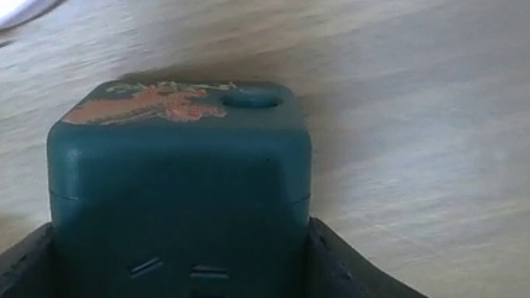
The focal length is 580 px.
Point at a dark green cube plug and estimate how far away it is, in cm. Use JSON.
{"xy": [180, 183], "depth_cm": 12.1}
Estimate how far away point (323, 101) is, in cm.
17.4
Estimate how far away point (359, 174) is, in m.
0.18
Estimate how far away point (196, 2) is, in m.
0.17
